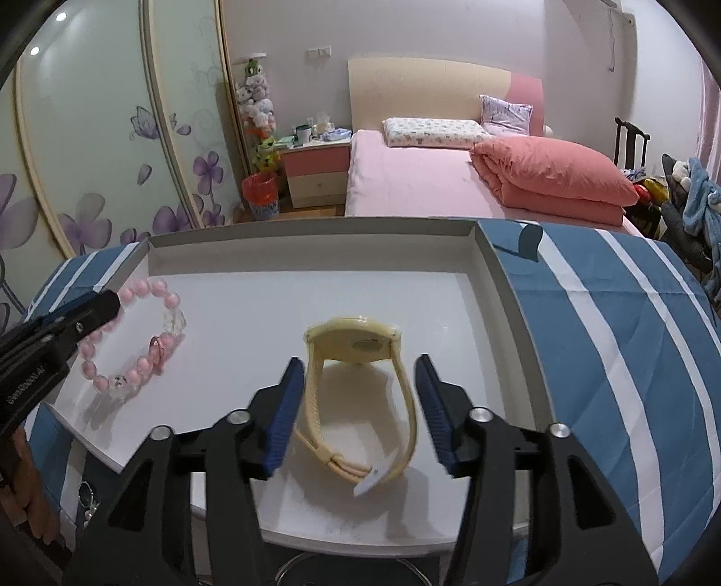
### Which would the camera see as farther away: point 289,156 or point 259,362?
point 289,156

### Range to point 390,188? Report lengths in centimetres. Just the number.
103.6

### I wonder if point 219,435 is further away from the camera than point 523,286.
No

### How far away does point 269,194 sit from the point where this was shot? Report lengths in centimetres. Just the number.
170.0

### Give an estimate of the distance between point 259,362 and point 269,194. Report lengths in centimetres. Just the number.
177.2

### Point 388,107 — depth? Report lengths in centimetres. Just the number.
158.9

